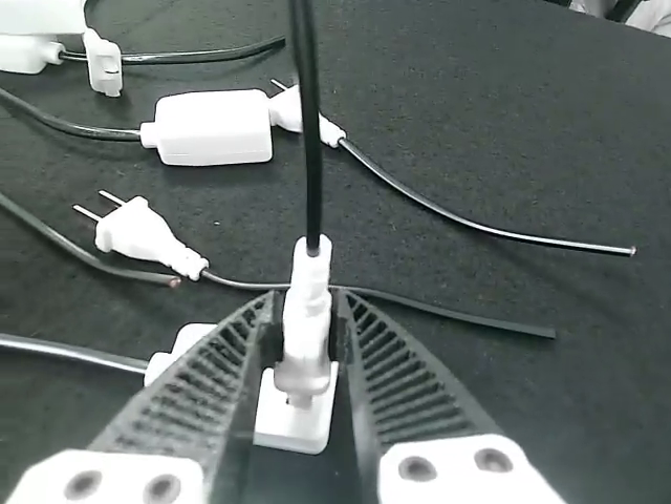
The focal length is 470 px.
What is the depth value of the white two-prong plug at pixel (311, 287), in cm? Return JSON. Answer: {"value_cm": 12.0}
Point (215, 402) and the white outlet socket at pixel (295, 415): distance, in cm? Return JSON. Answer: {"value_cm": 4.6}
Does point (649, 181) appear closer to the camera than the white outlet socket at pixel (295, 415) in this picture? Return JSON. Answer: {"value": false}
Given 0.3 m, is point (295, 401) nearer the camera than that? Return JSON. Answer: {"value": true}
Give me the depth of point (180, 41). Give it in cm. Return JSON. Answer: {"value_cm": 25.5}
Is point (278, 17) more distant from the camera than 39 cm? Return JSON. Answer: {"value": false}
